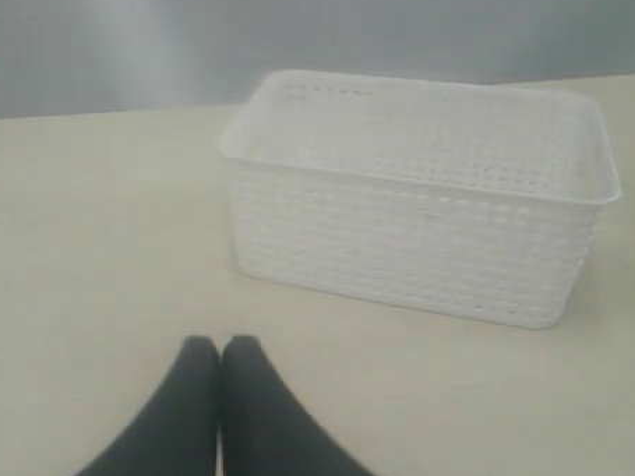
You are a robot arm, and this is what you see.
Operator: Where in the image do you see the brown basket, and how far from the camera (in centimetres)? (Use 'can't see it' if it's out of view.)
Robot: can't see it
